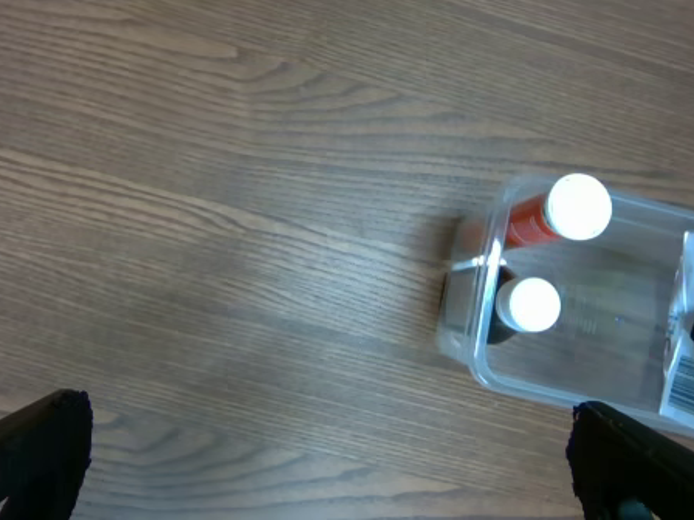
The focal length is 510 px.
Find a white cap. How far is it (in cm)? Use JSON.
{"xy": [580, 203], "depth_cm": 25.6}
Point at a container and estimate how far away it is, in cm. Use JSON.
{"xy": [594, 358], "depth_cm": 39.7}
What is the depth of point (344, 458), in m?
0.36
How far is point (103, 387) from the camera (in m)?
0.35
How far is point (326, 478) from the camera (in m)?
0.36
